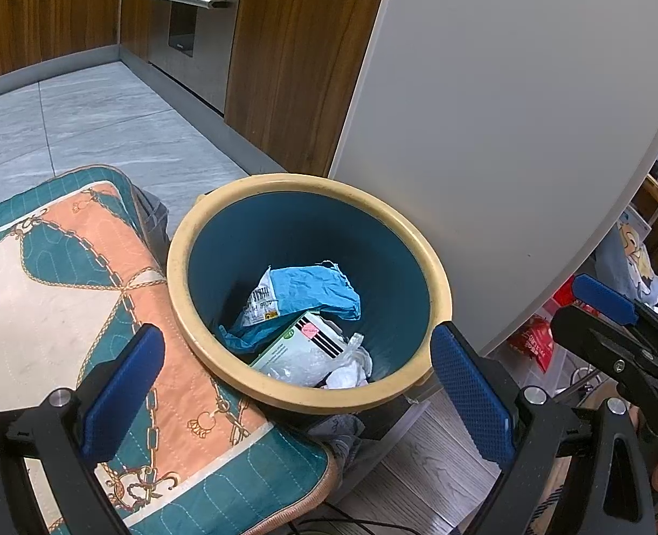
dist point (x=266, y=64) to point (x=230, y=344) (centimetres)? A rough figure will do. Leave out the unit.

52

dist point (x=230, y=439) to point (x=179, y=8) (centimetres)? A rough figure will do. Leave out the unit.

104

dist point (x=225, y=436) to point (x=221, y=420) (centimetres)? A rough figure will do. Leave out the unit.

1

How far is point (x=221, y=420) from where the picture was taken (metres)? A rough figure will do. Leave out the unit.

0.20

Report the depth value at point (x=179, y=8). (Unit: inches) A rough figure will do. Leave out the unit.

26

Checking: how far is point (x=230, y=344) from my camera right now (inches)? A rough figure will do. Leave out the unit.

15

